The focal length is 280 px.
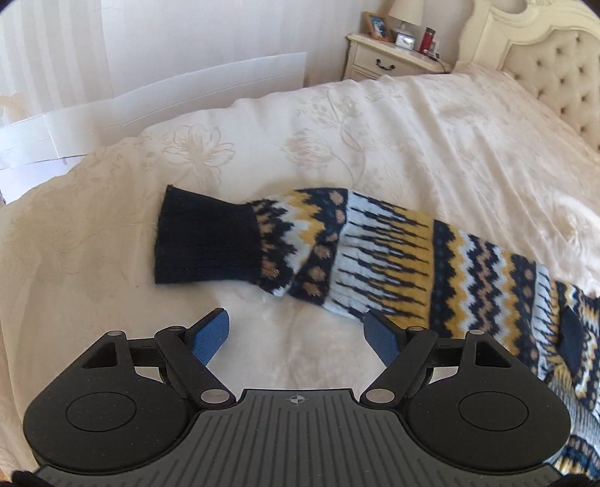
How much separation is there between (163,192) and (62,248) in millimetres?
89

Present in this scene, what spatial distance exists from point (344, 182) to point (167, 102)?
0.945 meters

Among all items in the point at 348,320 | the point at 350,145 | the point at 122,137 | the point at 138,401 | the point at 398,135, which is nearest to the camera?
the point at 138,401

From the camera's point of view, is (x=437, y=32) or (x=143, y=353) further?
(x=437, y=32)

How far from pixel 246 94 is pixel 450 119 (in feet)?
3.147

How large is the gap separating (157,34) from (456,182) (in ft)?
3.195

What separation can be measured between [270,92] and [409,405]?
1.401m

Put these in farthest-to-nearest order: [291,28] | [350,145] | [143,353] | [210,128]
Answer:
[291,28]
[350,145]
[210,128]
[143,353]

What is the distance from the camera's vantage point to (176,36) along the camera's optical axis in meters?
0.684

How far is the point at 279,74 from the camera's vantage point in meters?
1.152

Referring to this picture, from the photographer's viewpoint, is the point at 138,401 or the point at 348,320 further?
the point at 348,320

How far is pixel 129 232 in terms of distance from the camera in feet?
0.543

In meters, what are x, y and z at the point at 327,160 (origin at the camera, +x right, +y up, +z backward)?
(0.030, 0.092, -0.272)

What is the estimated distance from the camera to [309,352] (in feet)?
0.573

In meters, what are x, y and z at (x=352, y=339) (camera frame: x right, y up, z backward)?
(0.039, -0.063, -0.190)

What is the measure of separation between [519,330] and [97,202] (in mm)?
384

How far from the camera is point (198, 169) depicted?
0.217 m

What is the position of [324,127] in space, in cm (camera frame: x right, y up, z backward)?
(3.0, 14.0, -29.5)

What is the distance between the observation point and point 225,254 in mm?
172

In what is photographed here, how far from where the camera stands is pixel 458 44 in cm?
110.9

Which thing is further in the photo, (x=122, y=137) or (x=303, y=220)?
(x=122, y=137)

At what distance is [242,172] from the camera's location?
0.232m

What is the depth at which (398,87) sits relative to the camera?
454 millimetres
